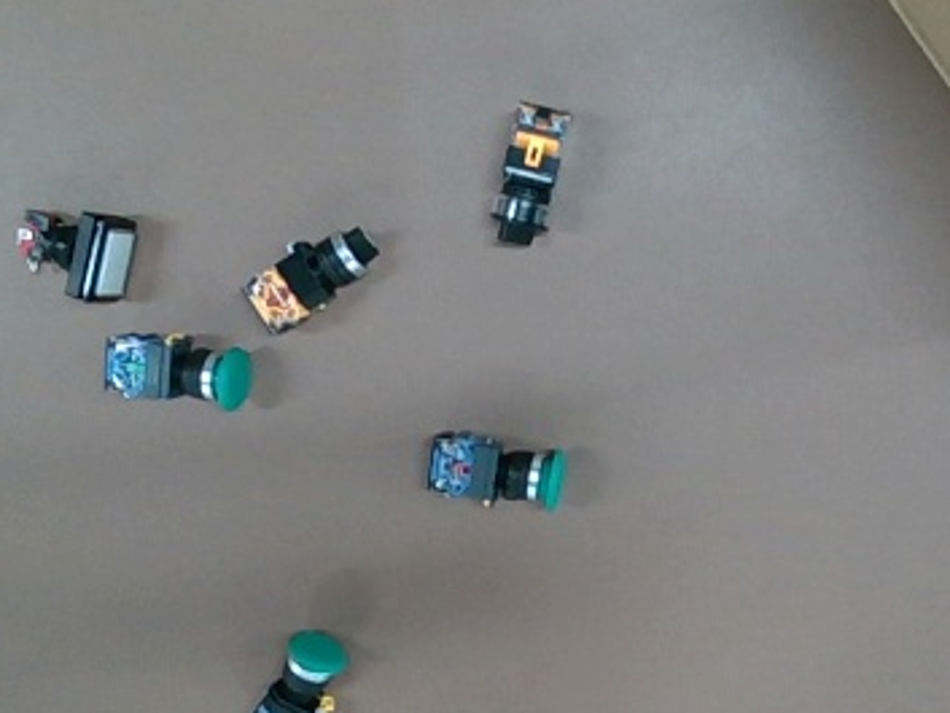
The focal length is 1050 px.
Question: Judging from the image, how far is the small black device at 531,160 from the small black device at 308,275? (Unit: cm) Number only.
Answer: 14.3

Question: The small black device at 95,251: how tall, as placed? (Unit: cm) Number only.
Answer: 3.2

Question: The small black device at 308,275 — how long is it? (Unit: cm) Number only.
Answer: 7.6

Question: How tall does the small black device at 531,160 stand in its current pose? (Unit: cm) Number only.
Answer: 3.6

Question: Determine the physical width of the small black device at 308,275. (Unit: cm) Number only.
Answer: 3.7

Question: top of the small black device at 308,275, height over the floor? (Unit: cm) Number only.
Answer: 2.7

